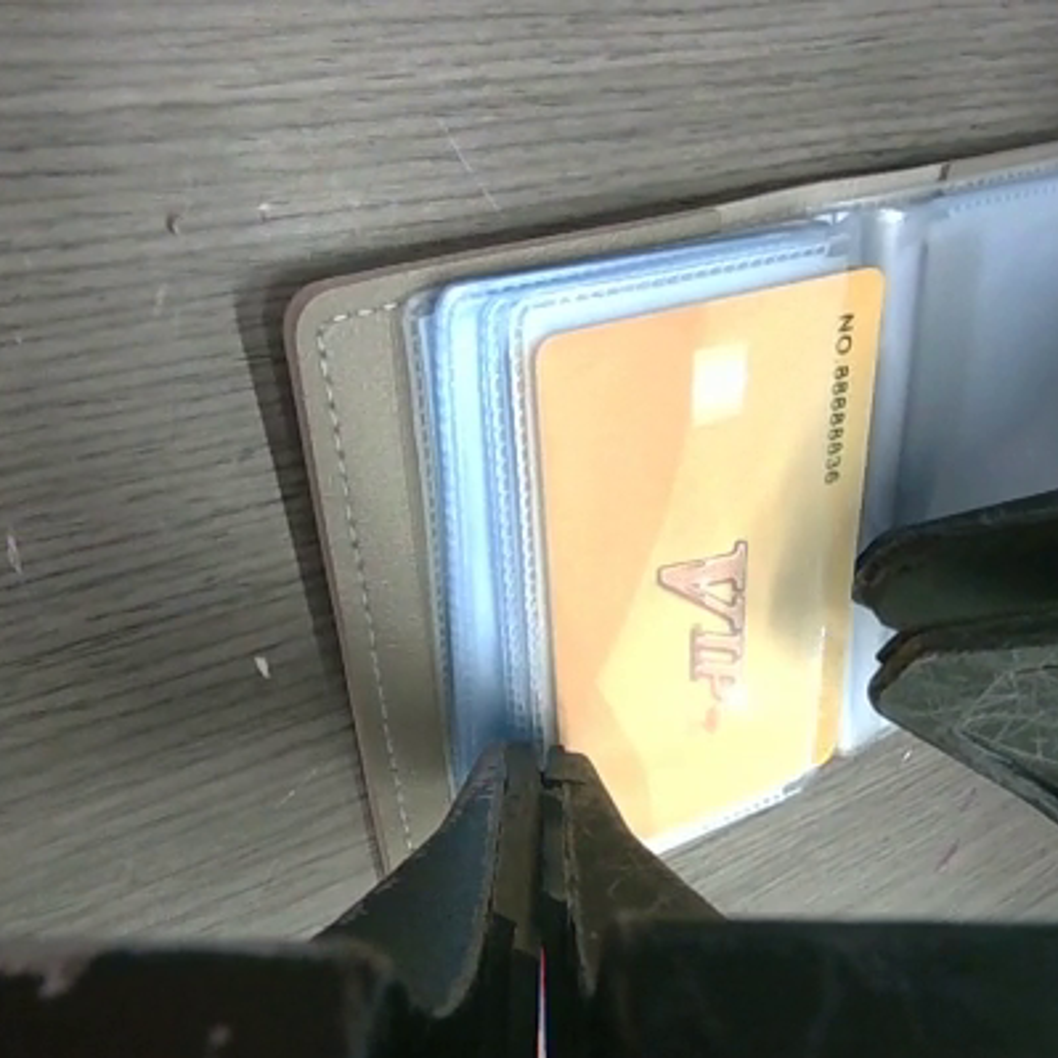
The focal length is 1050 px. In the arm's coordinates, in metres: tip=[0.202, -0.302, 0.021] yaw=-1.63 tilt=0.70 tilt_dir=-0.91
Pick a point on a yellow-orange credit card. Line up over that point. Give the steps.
Yellow-orange credit card: pixel (701, 425)
Going straight down, the gripper lands at: (501, 740)
Gap right in the image ≈ 0.024 m
Gap up in the image ≈ 0.047 m
Image right, in the arm's axes = (cos(yaw), sin(yaw)) = (cos(-1.63), sin(-1.63)) = (-0.059, -0.998)
Image up, in the arm's axes = (-sin(yaw), cos(yaw)) = (0.998, -0.059)
Move = gap right * image right + gap up * image up = 0.024 * (-0.059, -0.998) + 0.047 * (0.998, -0.059) = (0.045, -0.027) m
Target = tip + move = (0.202, -0.302) + (0.045, -0.027) = (0.247, -0.329) m
Distance to move = sqrt(0.045^2 + (-0.027)^2) = 0.052 m
Already lined up (within 0.02 m)? 0.052 >= 0.02, so no
